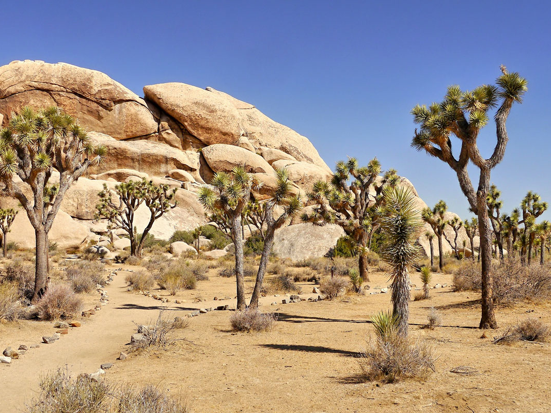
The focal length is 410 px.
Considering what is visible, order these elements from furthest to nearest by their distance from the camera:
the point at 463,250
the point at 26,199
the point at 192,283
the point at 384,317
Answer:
1. the point at 463,250
2. the point at 192,283
3. the point at 26,199
4. the point at 384,317

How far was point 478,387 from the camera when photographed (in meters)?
5.85

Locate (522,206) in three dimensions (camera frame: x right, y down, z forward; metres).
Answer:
(15.06, -0.02, 25.76)

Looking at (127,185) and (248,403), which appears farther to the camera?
(127,185)

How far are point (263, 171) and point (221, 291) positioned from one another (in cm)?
3694

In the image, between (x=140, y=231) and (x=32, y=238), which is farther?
(x=140, y=231)

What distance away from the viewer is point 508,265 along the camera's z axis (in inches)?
554

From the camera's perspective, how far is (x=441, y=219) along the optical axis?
1225 inches

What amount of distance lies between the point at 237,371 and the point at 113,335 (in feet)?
14.0

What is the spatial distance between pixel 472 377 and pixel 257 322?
207 inches

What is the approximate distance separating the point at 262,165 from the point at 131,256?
91.9 feet

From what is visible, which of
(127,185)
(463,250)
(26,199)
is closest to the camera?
(26,199)

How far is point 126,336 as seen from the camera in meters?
9.72

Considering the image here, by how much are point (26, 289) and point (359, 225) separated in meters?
14.5

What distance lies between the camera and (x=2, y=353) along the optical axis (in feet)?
25.5

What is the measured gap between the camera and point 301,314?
13172 millimetres

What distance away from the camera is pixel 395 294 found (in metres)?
7.85

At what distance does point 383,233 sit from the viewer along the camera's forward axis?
936 centimetres

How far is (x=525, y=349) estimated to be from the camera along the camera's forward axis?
8193mm

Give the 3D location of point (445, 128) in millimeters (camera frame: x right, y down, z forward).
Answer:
(4314, -1970, 10630)

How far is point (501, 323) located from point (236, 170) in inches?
340

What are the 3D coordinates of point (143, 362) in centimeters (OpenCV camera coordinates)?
(-239, 283, 744)
